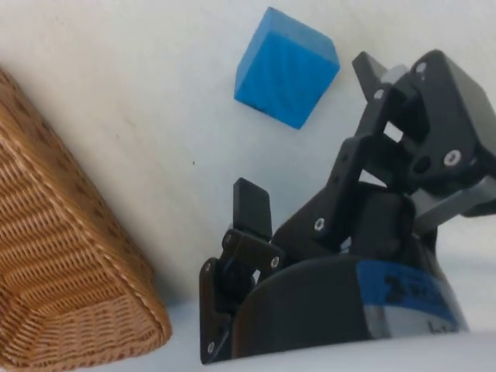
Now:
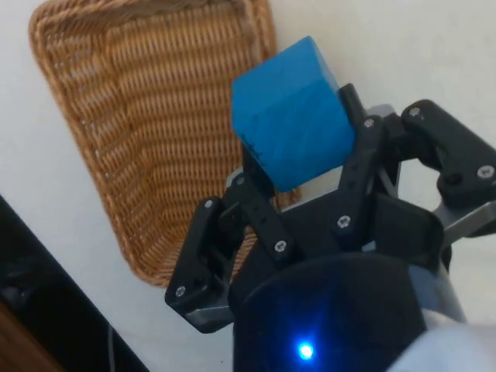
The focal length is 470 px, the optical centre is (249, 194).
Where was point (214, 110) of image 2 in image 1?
[17, 187]
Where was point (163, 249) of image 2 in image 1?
[32, 335]
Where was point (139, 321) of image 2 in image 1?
out of view
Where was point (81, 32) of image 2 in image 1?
out of view
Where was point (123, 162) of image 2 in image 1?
out of view
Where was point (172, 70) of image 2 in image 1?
out of view
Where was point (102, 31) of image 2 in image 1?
out of view
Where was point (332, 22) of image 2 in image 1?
[99, 71]
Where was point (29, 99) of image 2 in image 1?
out of view
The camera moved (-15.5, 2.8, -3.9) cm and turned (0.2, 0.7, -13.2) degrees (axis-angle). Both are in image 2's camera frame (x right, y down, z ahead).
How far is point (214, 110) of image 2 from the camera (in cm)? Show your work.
Same point in image 1: (17, 187)
Lens distortion: small
With the camera's turn undone = (17, 187) rotated by (-0.2, -0.7, 13.2) degrees = (18, 135)
Disparity in x = 18 - 214 = -196 px
Pixels from centre = 18 - 249 = -231 px
Depth = (focal length * move right - pixels from centre * move ahead) / disparity = (470 * (-15.5) - (-231) * (-3.9)) / (-196) = (-7285 - 900.9) / (-196) = -8185.9 / (-196) = 41.8 cm
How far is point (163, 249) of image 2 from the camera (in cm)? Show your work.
Same point in image 1: (32, 335)
Lens distortion: small
With the camera's turn undone = (32, 335) rotated by (-0.2, -0.7, 13.2) degrees = (-2, 283)
Disparity in x = -2 - 163 = -165 px
Pixels from centre = -2 - 249 = -251 px
Depth = (focal length * move right - pixels from centre * move ahead) / disparity = (470 * (-15.5) - (-251) * (-3.9)) / (-165) = (-7285 - 978.9) / (-165) = -8263.9 / (-165) = 50.1 cm
